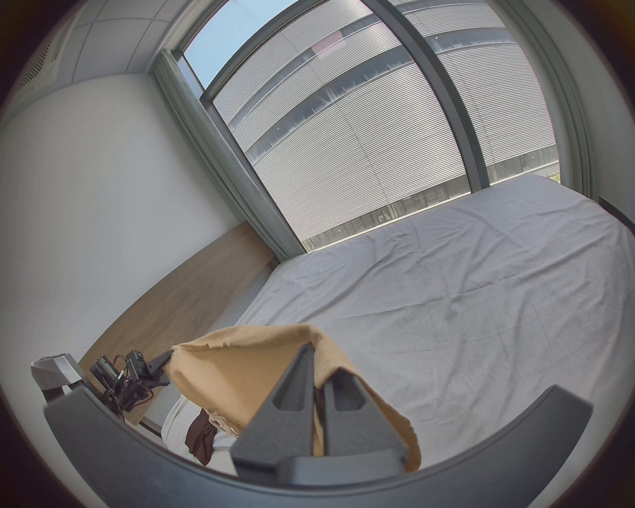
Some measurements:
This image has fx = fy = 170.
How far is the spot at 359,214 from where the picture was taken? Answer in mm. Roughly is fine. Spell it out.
one thousand one hundred eighty-one millimetres

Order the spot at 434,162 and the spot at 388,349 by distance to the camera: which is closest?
the spot at 388,349

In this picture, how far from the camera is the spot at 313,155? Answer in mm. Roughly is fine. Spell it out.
one thousand seventy-four millimetres

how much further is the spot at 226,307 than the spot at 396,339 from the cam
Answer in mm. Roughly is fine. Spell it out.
five hundred ninety-four millimetres

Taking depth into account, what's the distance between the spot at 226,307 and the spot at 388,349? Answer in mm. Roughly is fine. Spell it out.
nine hundred eighty-two millimetres

